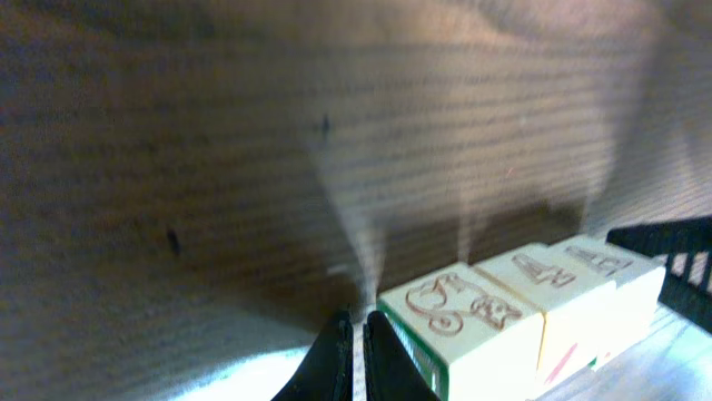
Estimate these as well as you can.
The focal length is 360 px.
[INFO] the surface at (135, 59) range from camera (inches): 2.3
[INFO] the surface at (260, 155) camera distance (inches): 2.9
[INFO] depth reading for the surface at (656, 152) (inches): 6.2
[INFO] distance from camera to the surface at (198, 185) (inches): 2.8
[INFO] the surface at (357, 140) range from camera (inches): 3.3
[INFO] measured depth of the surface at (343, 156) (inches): 3.3
